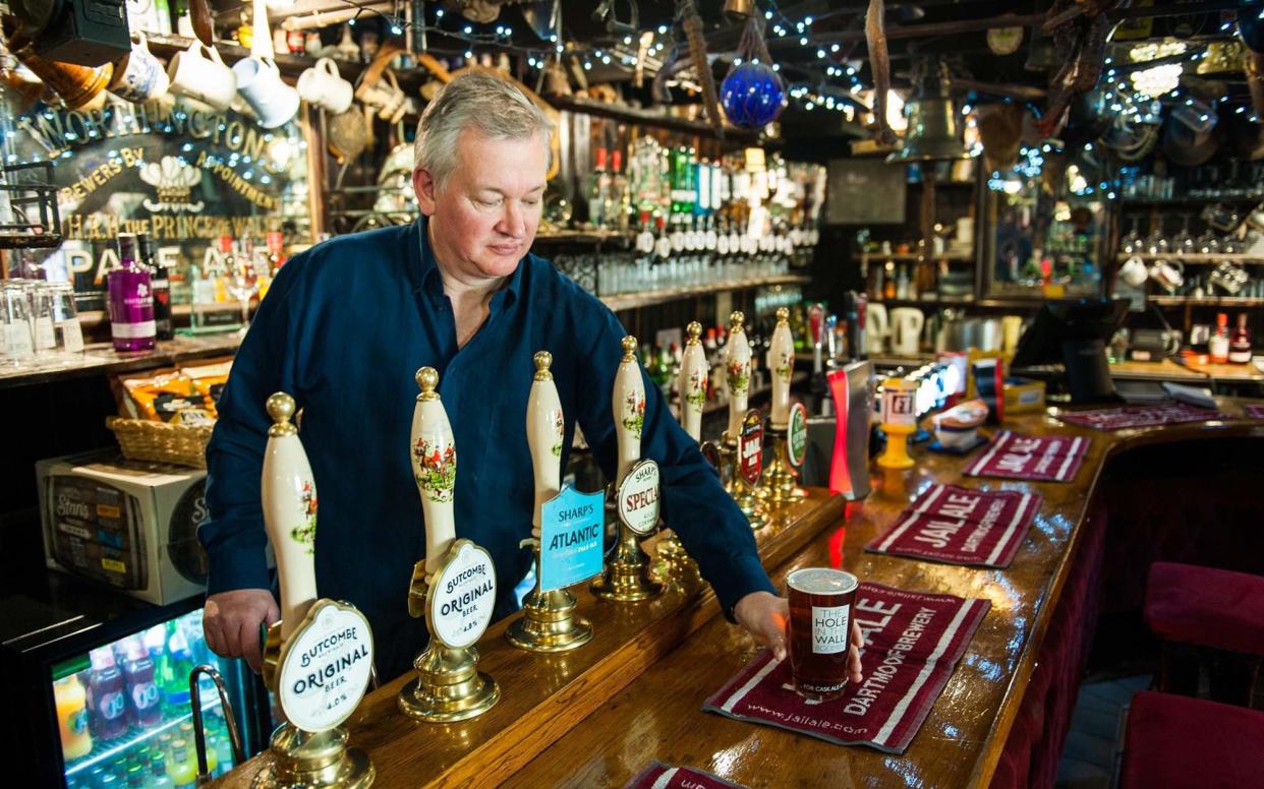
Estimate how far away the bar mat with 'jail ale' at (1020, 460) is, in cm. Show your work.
Edge pixels: (966, 473), (1089, 441)
Physical size ≈ 40.0 cm
Size in the image = sqrt((1089 - 966)^2 + (473 - 441)^2) = 127 px
Focal length ≈ 980 px
Distance from the camera = focal length * physical size / size in the image = 980 * 40.0 / 127 = 308.7 cm
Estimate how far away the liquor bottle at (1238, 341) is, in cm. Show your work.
Edge pixels: (1240, 313), (1240, 363)
Physical size ≈ 32.2 cm
Size in the image = 363 - 313 = 50 px
Distance from the camera = focal length * physical size / size in the image = 980 * 32.2 / 50 = 631.1 cm
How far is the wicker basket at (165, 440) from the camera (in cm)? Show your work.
Edge pixels: (106, 425), (212, 433)
Physical size ≈ 26.2 cm
Size in the image = sqrt((212 - 106)^2 + (433 - 425)^2) = 106 px
Distance from the camera = focal length * physical size / size in the image = 980 * 26.2 / 106 = 242.2 cm
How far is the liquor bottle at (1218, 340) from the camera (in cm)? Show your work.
Edge pixels: (1222, 311), (1216, 363)
Physical size ≈ 33.6 cm
Size in the image = sqrt((1222 - 1216)^2 + (363 - 311)^2) = 52 px
Distance from the camera = focal length * physical size / size in the image = 980 * 33.6 / 52 = 633.2 cm
